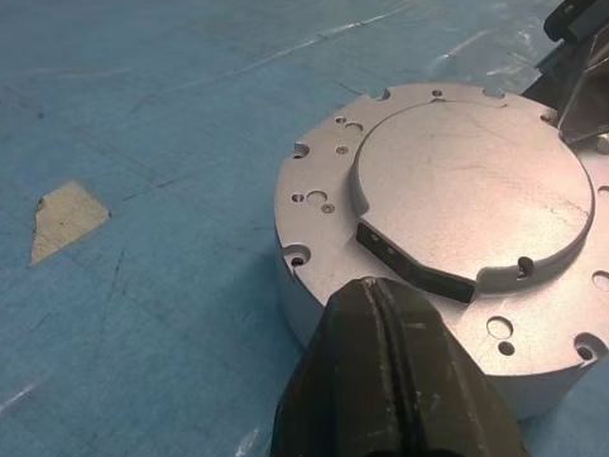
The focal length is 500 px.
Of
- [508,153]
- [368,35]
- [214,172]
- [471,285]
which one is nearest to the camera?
[471,285]

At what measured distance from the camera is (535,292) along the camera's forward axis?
0.103 m

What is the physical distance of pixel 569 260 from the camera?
10.7 cm

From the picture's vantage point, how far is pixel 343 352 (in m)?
0.068

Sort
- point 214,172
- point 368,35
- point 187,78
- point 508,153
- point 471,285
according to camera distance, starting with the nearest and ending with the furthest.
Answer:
1. point 471,285
2. point 508,153
3. point 214,172
4. point 187,78
5. point 368,35

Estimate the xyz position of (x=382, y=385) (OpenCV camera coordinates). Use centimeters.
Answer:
(1.0, 2.0, 6.3)

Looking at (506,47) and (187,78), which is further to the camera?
(506,47)

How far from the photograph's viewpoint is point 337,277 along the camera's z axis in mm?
107

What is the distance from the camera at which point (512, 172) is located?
11.8cm

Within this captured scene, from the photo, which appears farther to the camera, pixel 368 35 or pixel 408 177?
pixel 368 35

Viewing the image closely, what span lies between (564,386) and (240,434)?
7.2 cm

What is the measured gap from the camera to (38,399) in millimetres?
115

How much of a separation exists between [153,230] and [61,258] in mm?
28

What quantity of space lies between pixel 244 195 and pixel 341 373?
0.395 feet

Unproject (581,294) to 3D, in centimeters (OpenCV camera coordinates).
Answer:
(5.8, 1.4, 10.2)

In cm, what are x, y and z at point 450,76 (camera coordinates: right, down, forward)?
(8.0, -8.4, 27.6)

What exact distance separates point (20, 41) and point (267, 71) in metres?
0.120

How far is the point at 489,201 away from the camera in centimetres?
11.2

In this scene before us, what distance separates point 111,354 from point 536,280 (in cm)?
10.2

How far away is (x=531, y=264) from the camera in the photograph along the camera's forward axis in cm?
10.1

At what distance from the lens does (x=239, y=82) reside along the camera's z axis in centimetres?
24.0

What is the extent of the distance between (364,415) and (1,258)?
13.0 cm

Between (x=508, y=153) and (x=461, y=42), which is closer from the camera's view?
(x=508, y=153)
